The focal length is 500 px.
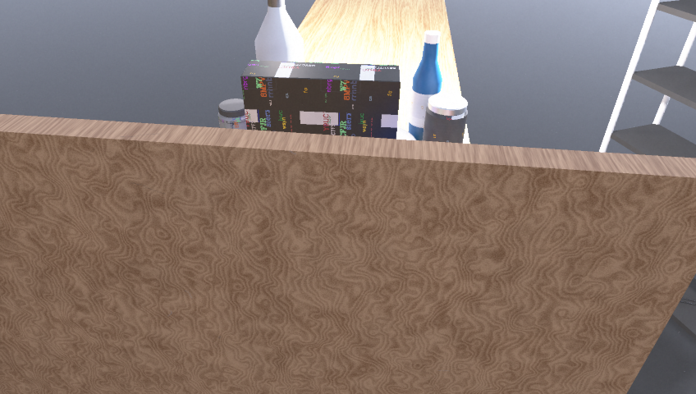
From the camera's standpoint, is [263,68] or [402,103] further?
[402,103]

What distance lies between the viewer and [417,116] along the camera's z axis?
1043mm

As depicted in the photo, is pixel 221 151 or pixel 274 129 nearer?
pixel 221 151

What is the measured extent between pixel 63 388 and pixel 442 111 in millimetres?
735

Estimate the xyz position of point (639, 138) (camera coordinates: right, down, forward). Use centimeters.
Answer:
(90.6, -18.2, 154.8)

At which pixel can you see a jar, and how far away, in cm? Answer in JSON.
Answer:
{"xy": [445, 118], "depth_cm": 93.8}

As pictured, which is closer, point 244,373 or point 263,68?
point 244,373

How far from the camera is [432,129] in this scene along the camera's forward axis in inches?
37.86

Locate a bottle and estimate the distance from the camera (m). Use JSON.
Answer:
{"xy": [424, 84], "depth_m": 0.997}

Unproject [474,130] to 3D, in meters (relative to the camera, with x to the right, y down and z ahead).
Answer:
(0.623, -0.329, 2.450)

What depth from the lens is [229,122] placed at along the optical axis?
984 mm

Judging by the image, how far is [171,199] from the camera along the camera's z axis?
0.955 feet

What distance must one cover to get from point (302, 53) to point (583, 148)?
1.832 metres

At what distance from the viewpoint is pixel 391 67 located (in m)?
0.624

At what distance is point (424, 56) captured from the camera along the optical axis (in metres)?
0.983

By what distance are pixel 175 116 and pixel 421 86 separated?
1857mm

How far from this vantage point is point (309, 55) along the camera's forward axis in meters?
1.512

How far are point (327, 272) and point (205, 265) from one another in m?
0.079

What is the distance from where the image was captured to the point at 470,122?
2514mm
